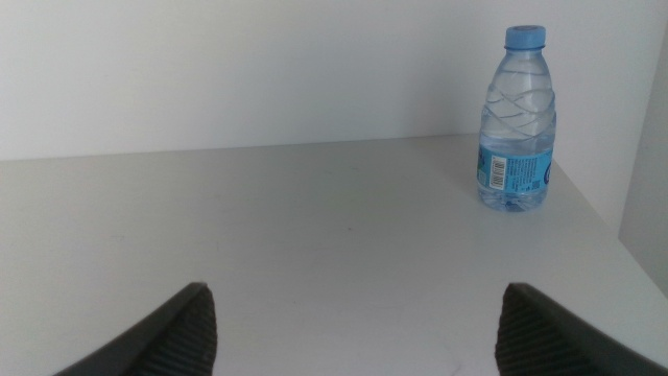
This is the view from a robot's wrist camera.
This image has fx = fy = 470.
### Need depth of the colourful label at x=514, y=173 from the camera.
I'd estimate 418mm.

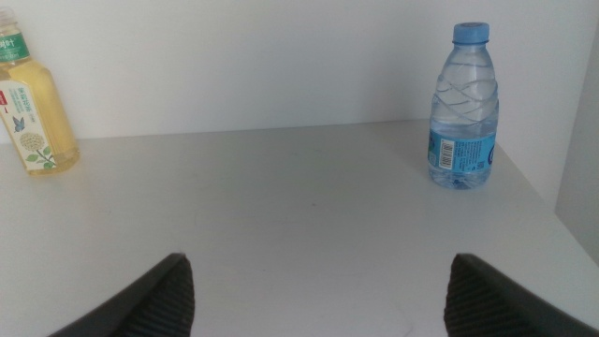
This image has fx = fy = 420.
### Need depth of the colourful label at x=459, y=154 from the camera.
I'd estimate 418mm.

